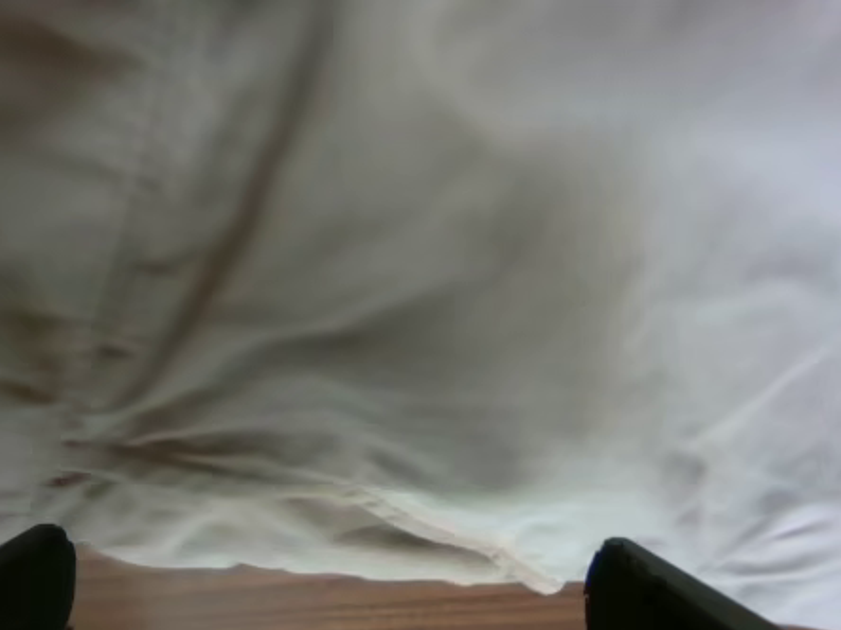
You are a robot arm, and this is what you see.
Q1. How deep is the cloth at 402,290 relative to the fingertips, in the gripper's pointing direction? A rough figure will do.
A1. 5 cm

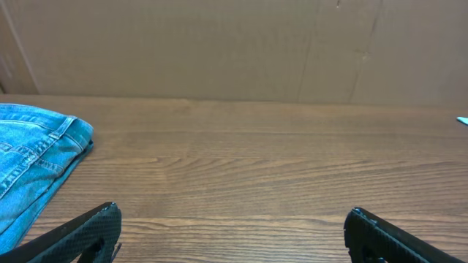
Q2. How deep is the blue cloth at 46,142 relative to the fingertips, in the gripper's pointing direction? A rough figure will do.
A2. 21 cm

